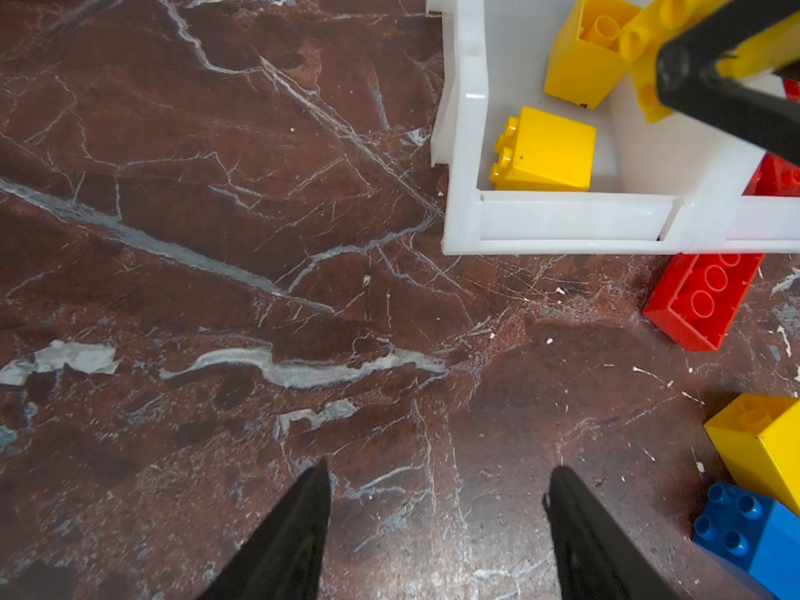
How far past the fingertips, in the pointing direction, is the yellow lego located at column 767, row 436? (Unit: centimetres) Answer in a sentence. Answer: The approach-axis offset between the TCP and the yellow lego located at column 767, row 436 is 6.2 centimetres.
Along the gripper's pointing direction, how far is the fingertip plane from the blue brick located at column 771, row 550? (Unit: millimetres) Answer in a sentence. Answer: The forward distance from the fingertips along the gripper's axis to the blue brick located at column 771, row 550 is 34 millimetres.
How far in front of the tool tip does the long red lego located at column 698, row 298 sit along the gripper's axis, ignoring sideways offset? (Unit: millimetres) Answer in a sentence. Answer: Along the gripper's pointing direction, the long red lego located at column 698, row 298 lies ahead of the fingertips by 109 millimetres.
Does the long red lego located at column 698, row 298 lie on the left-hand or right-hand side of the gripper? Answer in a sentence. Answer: To bring the tool in line with the long red lego located at column 698, row 298, nudge it right.
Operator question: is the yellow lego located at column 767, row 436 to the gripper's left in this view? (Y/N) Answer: N.
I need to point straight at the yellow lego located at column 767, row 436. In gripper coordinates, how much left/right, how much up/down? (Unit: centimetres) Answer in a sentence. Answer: To center the yellow lego located at column 767, row 436 on the tool axis, the gripper moves 14.9 centimetres to the right and 5.5 centimetres down.
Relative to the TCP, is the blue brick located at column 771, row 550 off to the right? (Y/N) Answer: Y.
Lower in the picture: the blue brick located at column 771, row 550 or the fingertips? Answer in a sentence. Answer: The blue brick located at column 771, row 550 is lower in the picture.
